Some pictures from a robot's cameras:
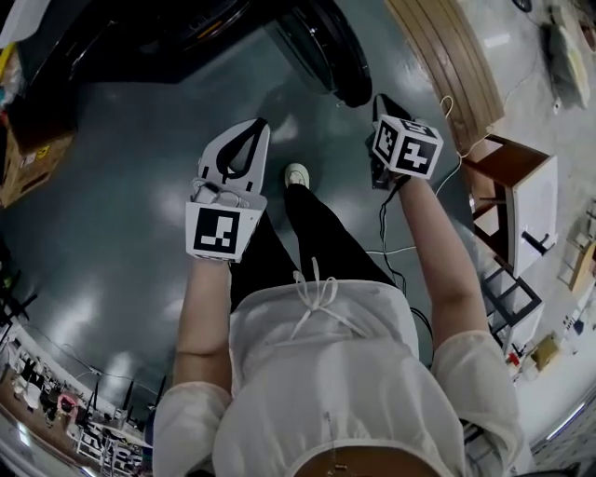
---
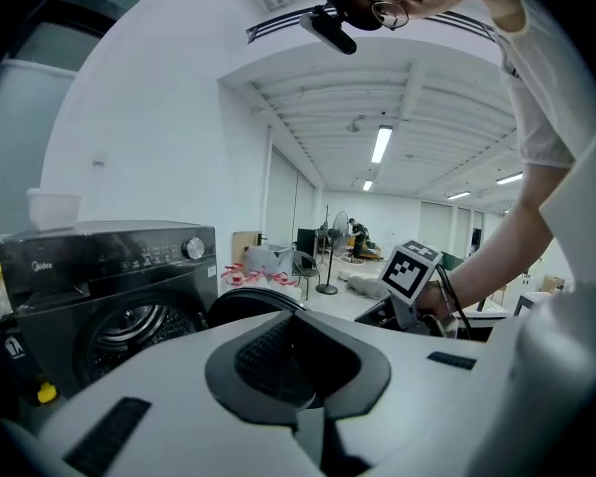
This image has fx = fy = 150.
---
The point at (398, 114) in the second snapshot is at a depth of 1.6 meters.
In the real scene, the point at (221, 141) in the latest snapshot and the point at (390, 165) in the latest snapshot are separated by 3.6 meters, point to point.
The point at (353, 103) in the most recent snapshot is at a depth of 1.6 meters.
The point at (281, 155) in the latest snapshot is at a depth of 2.8 meters.
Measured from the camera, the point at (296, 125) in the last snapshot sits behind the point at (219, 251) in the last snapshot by 0.7 meters.
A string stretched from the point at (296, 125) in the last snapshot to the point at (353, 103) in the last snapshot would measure 1.1 meters.
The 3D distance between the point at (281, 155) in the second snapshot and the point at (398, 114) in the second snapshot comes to 2.1 meters.
